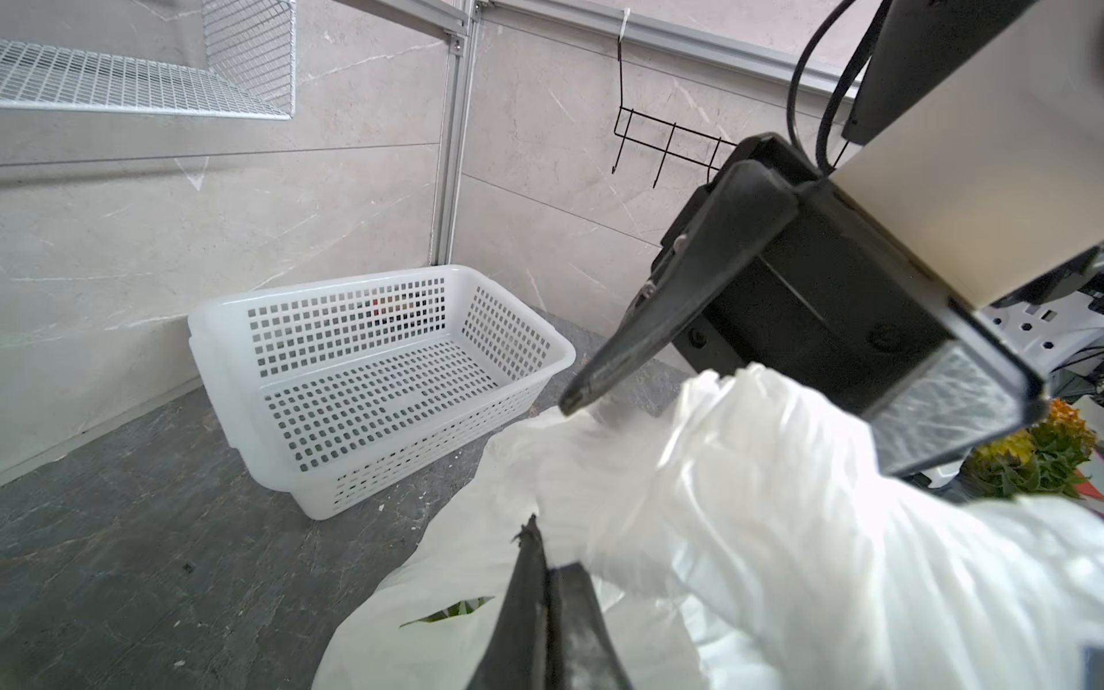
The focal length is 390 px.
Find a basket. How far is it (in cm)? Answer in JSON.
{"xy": [358, 375], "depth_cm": 50.8}
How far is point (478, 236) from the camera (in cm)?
82.2
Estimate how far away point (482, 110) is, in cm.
72.4
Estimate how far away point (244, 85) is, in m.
0.35
